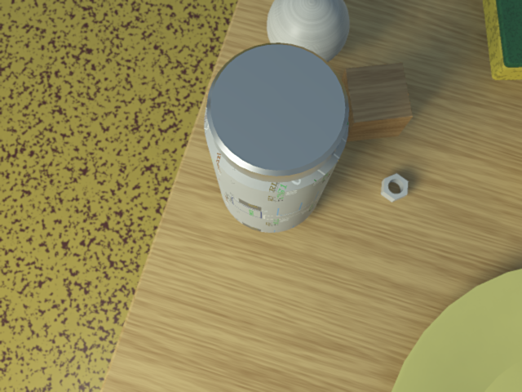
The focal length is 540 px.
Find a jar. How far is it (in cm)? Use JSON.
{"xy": [275, 133], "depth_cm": 23.6}
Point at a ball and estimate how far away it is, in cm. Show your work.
Location: (310, 24)
Edge pixels: (267, 31), (348, 31)
Apparent size = 348 - 267 = 81 px
True size ≈ 5.4 cm
Distance = focal length * true size / apparent size = 540 * 5.4 / 81 = 36.0 cm
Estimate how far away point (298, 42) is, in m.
0.352
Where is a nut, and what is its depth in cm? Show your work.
Location: (397, 180)
Edge pixels: (381, 193), (407, 182)
Apparent size = sqrt((407 - 381)^2 + (193 - 182)^2) = 28 px
True size ≈ 2.0 cm
Distance = focal length * true size / apparent size = 540 * 2.0 / 28 = 38.6 cm
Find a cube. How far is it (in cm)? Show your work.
Location: (377, 101)
Edge pixels: (372, 65), (380, 137)
Apparent size = sqrt((380 - 372)^2 + (137 - 65)^2) = 72 px
True size ≈ 5.1 cm
Distance = focal length * true size / apparent size = 540 * 5.1 / 72 = 38.2 cm
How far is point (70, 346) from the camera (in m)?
1.229
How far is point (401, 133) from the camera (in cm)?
38.5
